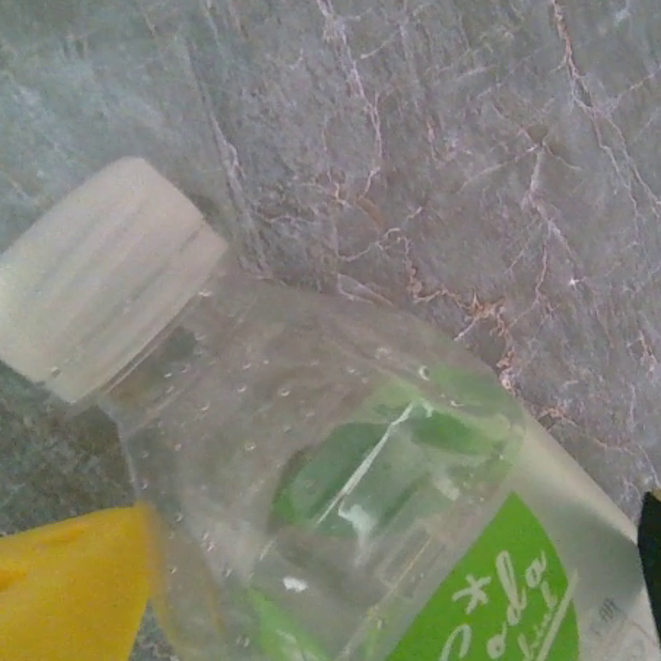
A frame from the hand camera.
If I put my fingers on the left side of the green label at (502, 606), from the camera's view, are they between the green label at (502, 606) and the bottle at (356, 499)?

yes

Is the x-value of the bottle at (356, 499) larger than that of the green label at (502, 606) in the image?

no

